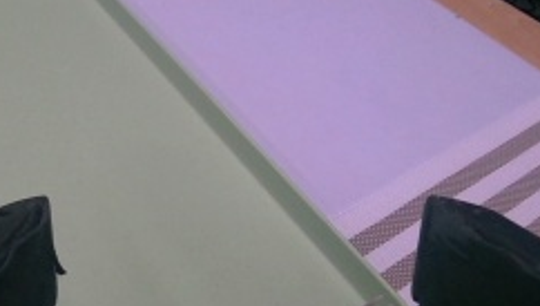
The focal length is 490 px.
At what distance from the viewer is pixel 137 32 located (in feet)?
1.06

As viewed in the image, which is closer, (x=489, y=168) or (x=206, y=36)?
(x=489, y=168)

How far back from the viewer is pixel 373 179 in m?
0.29

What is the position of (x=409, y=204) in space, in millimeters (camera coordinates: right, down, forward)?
(75, 29, 278)

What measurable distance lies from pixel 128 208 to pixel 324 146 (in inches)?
4.87

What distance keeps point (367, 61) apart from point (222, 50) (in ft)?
0.34

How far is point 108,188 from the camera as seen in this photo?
0.24 m

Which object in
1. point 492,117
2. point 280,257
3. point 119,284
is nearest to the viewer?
point 119,284

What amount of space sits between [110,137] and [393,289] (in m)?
0.17

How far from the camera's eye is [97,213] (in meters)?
0.23

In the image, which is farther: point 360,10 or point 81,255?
point 360,10

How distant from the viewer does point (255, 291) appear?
22.1 centimetres

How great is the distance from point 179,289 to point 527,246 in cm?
16.2

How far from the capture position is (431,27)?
0.41 metres

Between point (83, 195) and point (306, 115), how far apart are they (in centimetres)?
14.7

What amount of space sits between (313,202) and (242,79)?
0.11 meters

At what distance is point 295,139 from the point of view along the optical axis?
296 mm

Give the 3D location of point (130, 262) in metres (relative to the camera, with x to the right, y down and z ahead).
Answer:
(-0.065, 0.051, 0.217)

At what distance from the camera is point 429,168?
0.988ft

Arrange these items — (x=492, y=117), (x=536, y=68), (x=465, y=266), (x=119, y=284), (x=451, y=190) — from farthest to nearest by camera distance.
(x=536, y=68) → (x=492, y=117) → (x=451, y=190) → (x=119, y=284) → (x=465, y=266)

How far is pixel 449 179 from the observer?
11.71 inches

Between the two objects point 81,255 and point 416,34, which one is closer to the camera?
point 81,255

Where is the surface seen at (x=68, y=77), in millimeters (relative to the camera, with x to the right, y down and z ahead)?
(-126, -48, 292)
